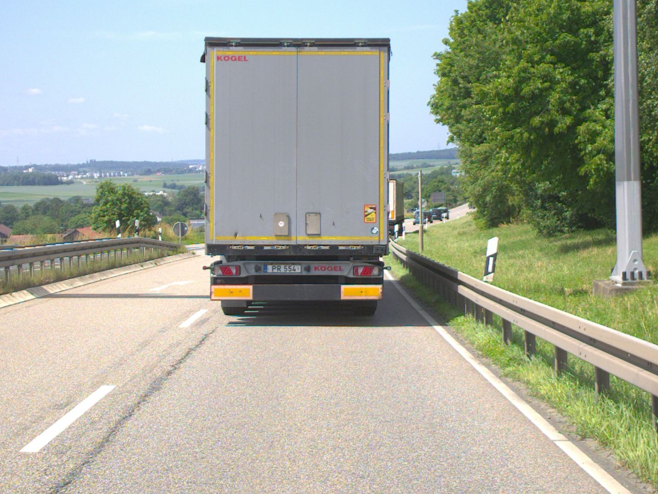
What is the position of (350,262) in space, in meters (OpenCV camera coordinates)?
(0.32, 0.24, 24.63)

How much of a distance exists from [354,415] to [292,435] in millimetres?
1262

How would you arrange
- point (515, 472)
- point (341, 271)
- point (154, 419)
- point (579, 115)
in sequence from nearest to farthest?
point (515, 472) → point (154, 419) → point (341, 271) → point (579, 115)

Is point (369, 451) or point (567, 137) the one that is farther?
point (567, 137)

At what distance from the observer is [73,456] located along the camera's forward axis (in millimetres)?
10362

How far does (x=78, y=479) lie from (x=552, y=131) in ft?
121

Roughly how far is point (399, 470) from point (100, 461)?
1.95 meters

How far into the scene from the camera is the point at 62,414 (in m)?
12.6

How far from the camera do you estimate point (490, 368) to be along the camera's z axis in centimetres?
1660

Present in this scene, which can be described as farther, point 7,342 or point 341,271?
point 341,271

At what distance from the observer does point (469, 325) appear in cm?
2190

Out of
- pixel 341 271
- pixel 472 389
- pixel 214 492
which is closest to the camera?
pixel 214 492

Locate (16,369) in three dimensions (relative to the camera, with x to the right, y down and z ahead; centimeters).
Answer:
(-317, 123, 1626)

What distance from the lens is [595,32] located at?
45.1 metres

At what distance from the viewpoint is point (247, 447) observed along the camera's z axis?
425 inches

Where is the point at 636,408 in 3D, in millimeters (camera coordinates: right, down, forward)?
(2117, 1108, 11100)

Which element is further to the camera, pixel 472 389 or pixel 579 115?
pixel 579 115

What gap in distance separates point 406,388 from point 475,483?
5.30 m

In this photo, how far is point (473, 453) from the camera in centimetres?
1067

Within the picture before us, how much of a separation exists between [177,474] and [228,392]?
445 centimetres

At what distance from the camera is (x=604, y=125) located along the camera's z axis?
4403cm

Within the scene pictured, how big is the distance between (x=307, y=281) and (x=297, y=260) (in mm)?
761

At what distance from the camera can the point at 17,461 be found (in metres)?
10.2
